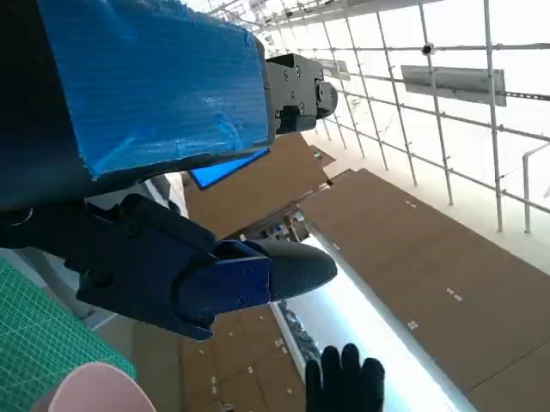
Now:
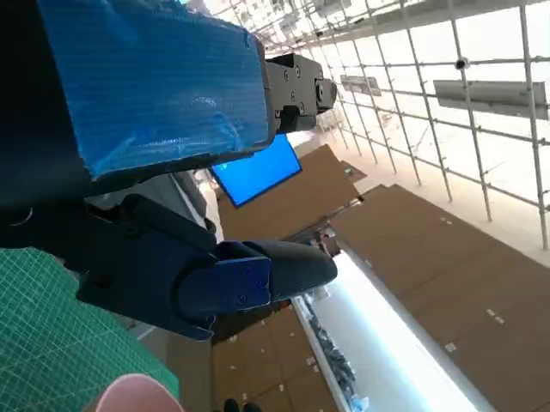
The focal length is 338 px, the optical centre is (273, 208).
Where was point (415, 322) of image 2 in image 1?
[380, 302]
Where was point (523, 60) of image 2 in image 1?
[486, 47]
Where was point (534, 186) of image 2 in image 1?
[492, 171]
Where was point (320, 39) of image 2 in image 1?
[290, 20]
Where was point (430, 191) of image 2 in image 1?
[397, 176]
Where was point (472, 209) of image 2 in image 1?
[435, 193]
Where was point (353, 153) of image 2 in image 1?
[322, 137]
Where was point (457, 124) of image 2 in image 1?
[423, 110]
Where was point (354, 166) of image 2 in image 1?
[323, 151]
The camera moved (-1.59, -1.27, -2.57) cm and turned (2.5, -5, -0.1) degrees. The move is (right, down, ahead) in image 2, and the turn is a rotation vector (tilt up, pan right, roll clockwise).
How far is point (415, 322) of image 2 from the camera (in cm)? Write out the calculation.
Match in image 1: (380, 302)
Lens distortion: small
Without the rotation = (380, 302) rotated by (-2.5, 5, 0.1) degrees = (415, 322)
Shift in x = 415 - 415 = 0 px, too small to triangulate
Depth ≈ 220.2 cm
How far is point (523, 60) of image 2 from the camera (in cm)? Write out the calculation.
Match in image 1: (486, 47)
Lens distortion: small
Without the rotation = (486, 47) rotated by (-2.5, 5, 0.1) degrees = (525, 56)
Shift in y = 56 - 60 = -4 px, too small to triangulate
Depth ≈ 237.2 cm
